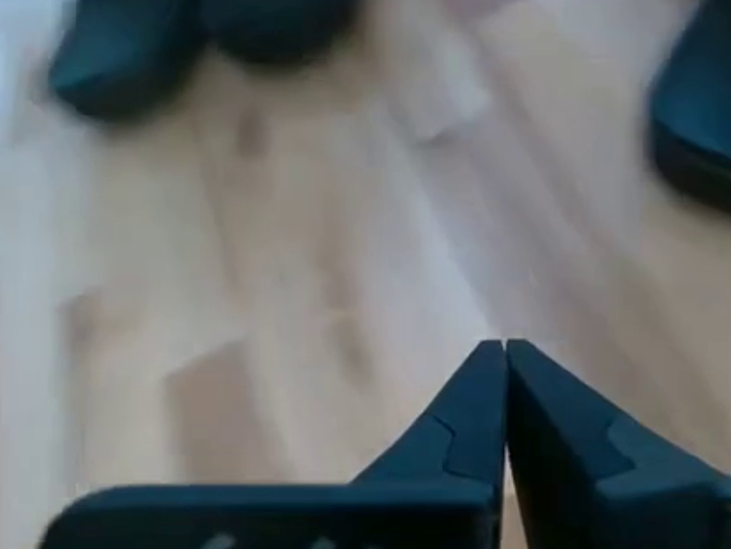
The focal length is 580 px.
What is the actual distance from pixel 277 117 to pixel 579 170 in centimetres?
14.9

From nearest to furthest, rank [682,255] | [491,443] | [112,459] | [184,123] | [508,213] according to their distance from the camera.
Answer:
1. [491,443]
2. [682,255]
3. [508,213]
4. [112,459]
5. [184,123]

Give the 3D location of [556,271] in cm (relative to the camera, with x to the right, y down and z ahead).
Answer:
(6.8, -0.1, 19.7)

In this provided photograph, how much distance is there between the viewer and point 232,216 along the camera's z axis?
0.271 meters

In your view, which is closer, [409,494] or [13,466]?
[409,494]

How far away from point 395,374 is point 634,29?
0.562 ft

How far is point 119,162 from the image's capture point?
32.1cm

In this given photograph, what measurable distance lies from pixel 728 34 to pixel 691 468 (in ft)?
0.590

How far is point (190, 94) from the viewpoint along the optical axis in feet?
1.052

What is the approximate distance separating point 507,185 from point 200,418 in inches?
5.85

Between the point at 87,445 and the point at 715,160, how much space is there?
257 millimetres

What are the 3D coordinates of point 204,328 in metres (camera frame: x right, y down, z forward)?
(-0.065, 0.022, 0.251)

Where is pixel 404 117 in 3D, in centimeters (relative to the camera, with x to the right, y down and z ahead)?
(1.8, -6.9, 25.3)

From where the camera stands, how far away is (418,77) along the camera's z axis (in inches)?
10.22

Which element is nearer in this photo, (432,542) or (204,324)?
(432,542)

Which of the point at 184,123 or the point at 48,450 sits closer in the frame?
the point at 48,450

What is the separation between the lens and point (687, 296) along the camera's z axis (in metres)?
0.175

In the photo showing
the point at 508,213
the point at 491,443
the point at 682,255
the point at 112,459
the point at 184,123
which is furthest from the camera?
the point at 184,123

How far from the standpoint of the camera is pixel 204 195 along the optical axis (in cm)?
28.4

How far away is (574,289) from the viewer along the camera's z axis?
191 mm

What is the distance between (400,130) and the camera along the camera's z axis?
251 mm

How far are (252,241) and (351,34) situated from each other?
0.383ft

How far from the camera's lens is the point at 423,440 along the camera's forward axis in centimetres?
6.7
